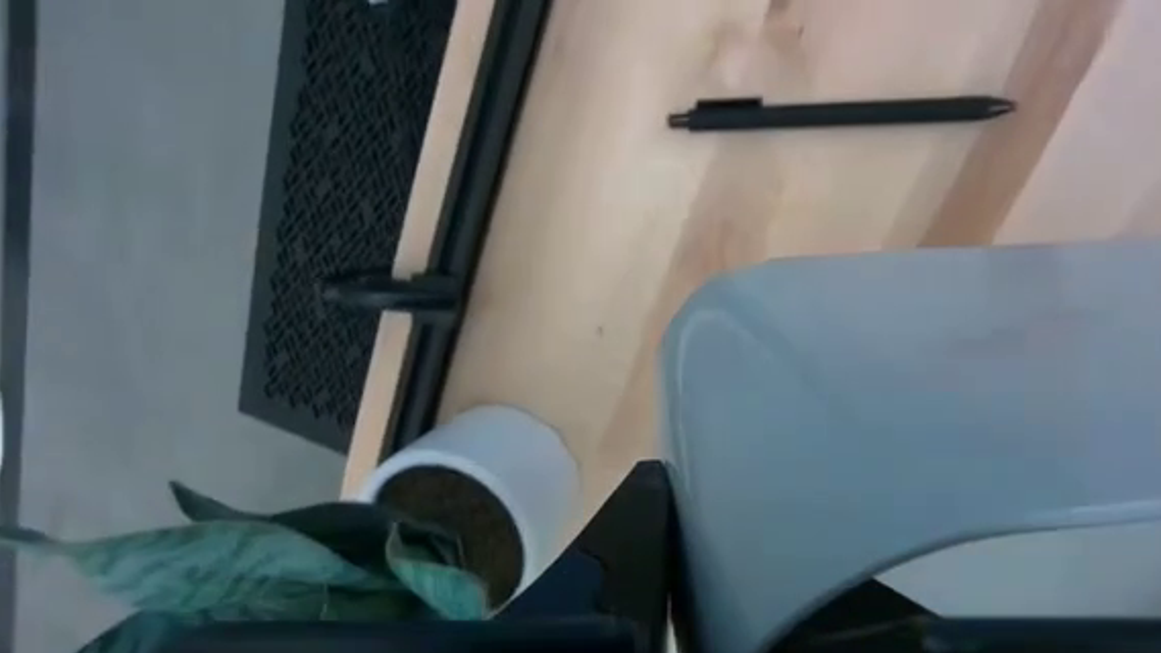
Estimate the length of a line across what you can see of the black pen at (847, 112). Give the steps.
Real size ≈ 14.4 cm
Edge pixels: (670, 114), (1010, 111)
Apparent size = √((1010 − 670)² + (114 − 111)²) = 340 px
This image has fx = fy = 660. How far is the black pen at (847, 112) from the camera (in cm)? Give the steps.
Depth = focal length × real size ÷ apparent size = 660 × 14.4 ÷ 340 = 28.0 cm
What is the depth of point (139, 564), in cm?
18.3
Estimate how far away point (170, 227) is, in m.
1.39
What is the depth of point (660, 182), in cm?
31.8
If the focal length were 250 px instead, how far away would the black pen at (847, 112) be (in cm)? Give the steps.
Depth = focal length × real size ÷ apparent size = 250 × 14.4 ÷ 340 = 10.6 cm
